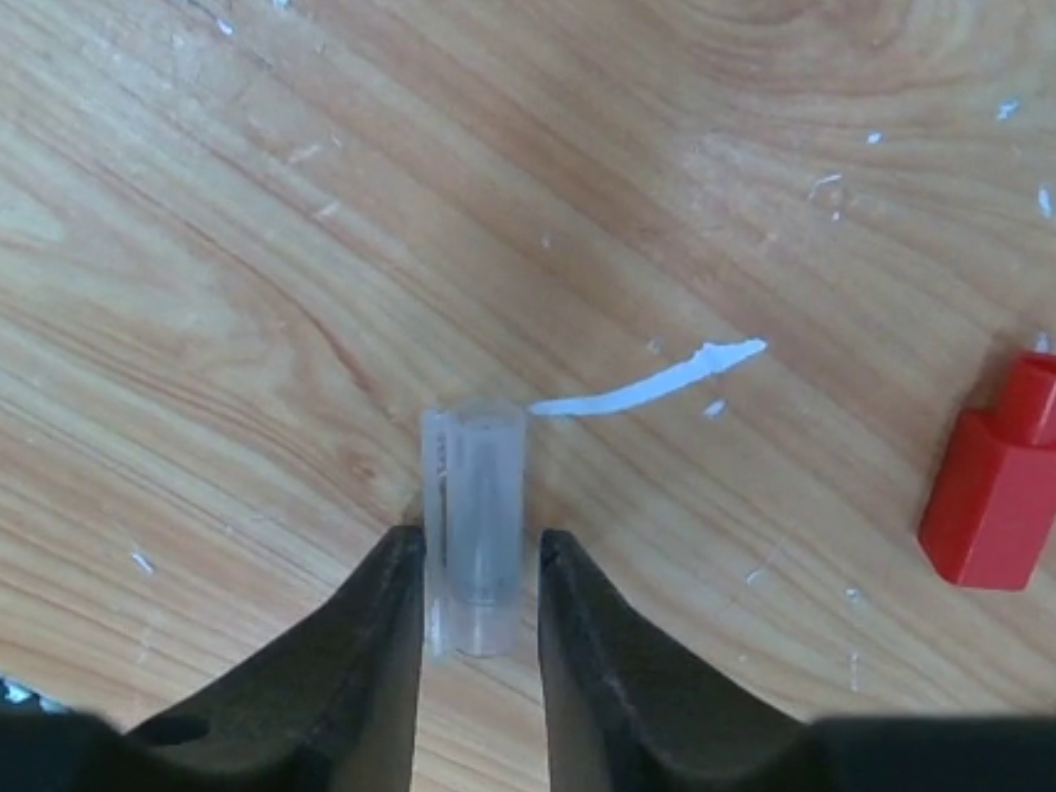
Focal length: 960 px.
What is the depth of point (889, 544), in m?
0.149
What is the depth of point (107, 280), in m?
0.133
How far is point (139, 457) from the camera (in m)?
0.146
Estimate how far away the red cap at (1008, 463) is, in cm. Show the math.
Real size ≈ 3.5 cm
Edges: (960, 585), (1052, 353)
Size in pixels = √((1052 − 960)² + (585 − 353)²) = 250 px
Depth = focal length × real size ÷ size in pixels = 960 × 3.5 ÷ 250 = 13.4 cm
